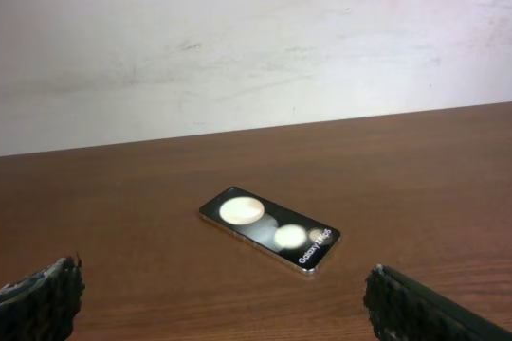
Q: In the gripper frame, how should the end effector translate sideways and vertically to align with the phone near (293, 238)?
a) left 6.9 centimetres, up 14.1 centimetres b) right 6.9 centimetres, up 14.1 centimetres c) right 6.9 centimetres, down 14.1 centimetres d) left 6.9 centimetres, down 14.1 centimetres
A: c
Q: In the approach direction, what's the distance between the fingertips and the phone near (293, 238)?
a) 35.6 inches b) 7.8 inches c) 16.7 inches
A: b
